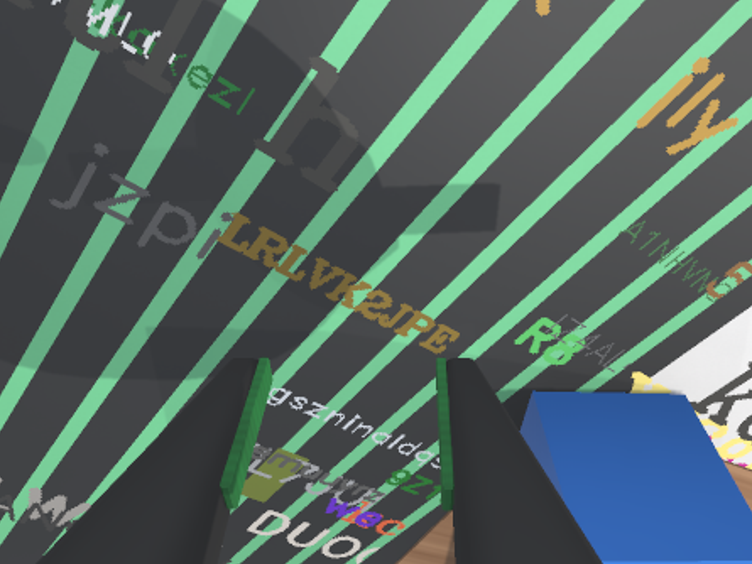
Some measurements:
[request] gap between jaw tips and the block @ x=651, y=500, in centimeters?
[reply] around 7.9 centimeters
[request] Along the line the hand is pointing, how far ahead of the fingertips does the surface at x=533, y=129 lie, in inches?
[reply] around 1.3 inches
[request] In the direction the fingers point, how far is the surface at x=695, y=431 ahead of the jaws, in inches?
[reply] around 1.1 inches
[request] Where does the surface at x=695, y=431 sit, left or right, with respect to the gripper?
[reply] right
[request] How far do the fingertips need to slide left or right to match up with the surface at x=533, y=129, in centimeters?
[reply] right by 3.2 centimeters
